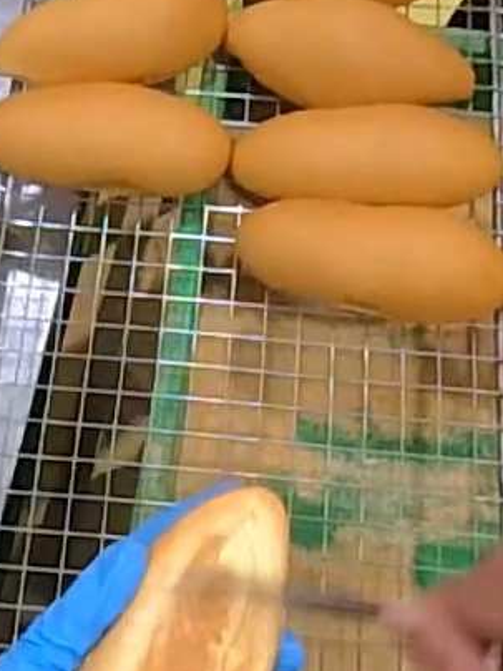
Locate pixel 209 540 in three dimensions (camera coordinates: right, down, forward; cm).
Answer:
(-1.6, 7.6, 35.6)

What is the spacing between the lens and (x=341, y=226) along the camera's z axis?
0.514m

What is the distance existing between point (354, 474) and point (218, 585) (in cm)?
25.1

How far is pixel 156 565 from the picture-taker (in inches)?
13.58

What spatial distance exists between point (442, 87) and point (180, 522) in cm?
32.8

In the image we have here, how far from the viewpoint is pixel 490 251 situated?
517 mm

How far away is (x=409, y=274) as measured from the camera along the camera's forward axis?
20.20 inches

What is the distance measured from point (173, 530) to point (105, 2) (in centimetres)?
32.6

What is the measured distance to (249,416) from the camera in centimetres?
59.5

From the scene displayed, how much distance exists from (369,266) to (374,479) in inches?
5.54

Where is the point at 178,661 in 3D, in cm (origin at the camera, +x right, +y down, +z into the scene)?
(-2.6, 11.2, 33.2)

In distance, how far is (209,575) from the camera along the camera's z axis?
0.349 metres

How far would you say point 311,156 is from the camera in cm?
53.7

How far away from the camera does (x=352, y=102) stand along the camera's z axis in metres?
0.560

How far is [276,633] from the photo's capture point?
0.347 m

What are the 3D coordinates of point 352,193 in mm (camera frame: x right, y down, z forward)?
(55, -79, 540)

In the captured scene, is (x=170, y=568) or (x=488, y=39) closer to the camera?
(x=170, y=568)

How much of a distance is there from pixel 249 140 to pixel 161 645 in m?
0.304

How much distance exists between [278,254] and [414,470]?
161mm
